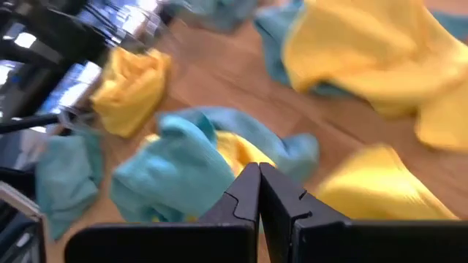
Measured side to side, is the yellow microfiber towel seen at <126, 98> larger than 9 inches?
no
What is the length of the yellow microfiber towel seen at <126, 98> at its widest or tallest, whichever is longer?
roughly 6.7 inches
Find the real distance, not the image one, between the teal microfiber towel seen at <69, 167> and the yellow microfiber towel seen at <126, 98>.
roughly 6.7 inches
